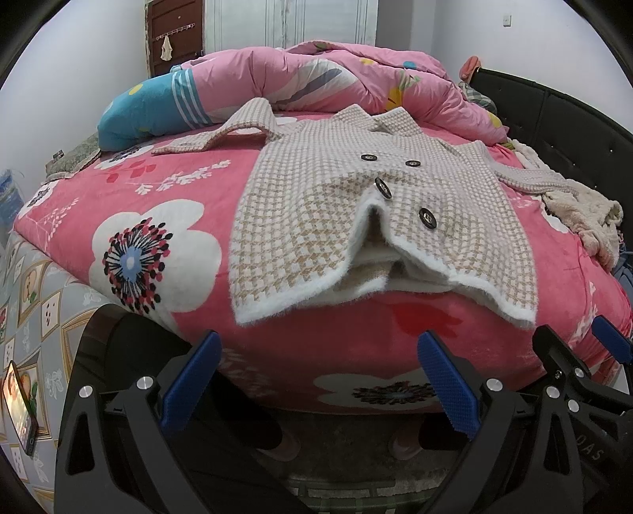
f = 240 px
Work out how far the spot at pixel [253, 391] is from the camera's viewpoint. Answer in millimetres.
368 millimetres
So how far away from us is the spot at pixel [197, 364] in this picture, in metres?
0.081 metres
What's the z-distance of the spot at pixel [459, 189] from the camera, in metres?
0.331 metres
